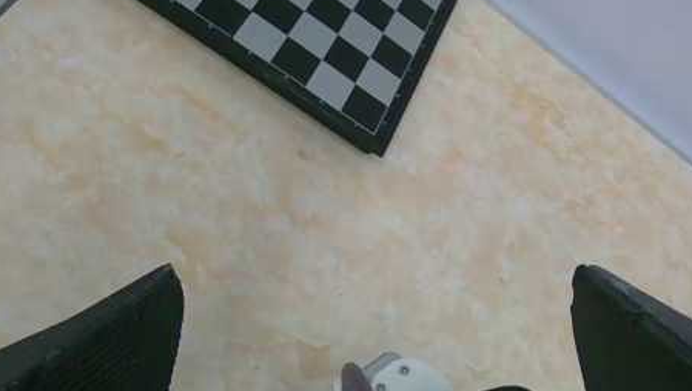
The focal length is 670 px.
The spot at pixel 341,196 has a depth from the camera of 22in.
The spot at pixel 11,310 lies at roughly 17in from the camera.
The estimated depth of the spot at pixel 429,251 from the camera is 23in.
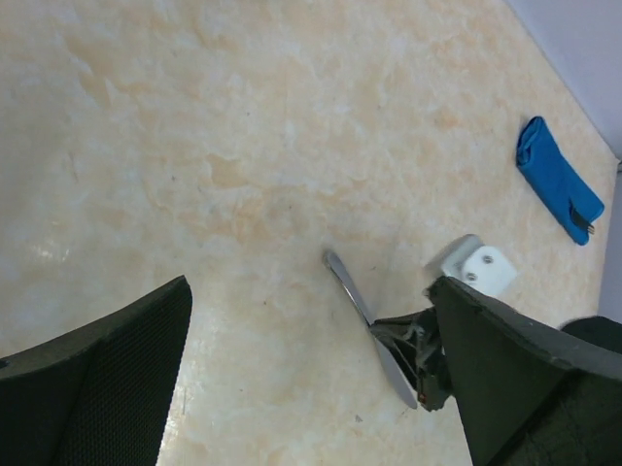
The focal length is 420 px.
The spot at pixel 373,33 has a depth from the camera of 18in.
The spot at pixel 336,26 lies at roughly 17in from the camera.
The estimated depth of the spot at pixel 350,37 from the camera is 17in.
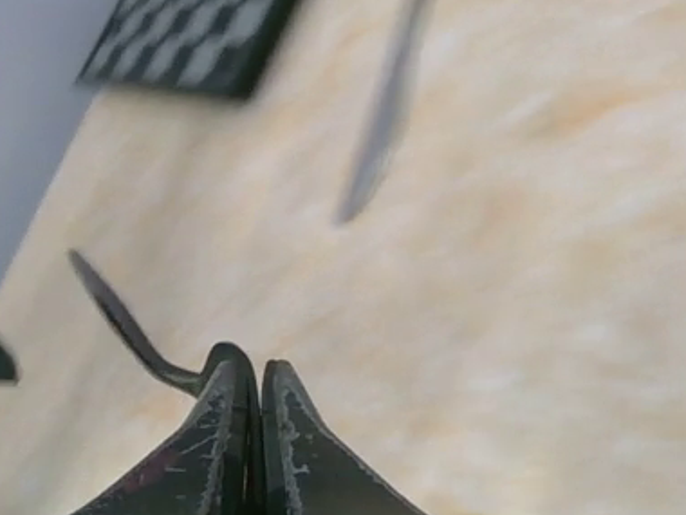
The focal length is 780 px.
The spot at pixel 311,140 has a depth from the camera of 20in.
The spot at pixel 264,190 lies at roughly 21in from the camera.
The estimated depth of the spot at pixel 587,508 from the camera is 12in.
